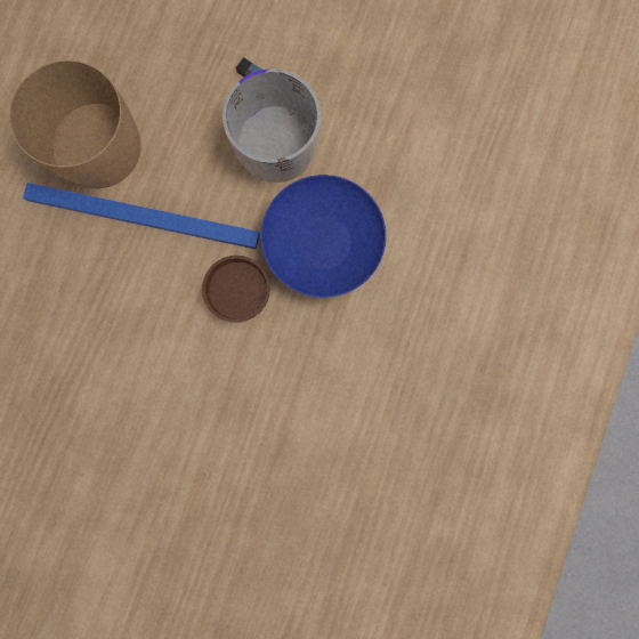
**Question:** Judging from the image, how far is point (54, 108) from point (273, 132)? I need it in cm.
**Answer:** 25.7cm

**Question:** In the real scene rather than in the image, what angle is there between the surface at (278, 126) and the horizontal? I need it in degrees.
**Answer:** 0 deg

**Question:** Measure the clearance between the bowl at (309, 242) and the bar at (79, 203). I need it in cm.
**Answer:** 1.7cm

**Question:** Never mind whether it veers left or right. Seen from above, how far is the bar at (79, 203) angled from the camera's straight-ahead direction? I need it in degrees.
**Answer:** 80 deg

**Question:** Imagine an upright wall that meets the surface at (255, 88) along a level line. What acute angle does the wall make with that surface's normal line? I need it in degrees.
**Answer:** 88 deg

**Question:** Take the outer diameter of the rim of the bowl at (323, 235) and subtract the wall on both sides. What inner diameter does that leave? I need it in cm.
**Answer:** 13.8cm

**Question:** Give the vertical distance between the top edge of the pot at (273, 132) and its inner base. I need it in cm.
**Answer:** 7.0cm

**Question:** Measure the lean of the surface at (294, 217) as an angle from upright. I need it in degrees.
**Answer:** 60 deg

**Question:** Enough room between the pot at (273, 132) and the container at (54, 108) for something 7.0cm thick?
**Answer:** Yes

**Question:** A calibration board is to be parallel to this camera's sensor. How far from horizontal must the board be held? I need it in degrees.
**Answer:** 6 deg

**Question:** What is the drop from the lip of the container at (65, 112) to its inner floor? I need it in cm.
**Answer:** 8.0cm

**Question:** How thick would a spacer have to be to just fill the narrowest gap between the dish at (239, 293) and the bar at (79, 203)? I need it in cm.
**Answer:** 1.4cm

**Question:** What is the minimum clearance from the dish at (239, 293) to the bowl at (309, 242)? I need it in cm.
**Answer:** 1.3cm

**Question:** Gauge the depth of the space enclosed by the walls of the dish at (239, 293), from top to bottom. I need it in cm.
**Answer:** 1.3cm

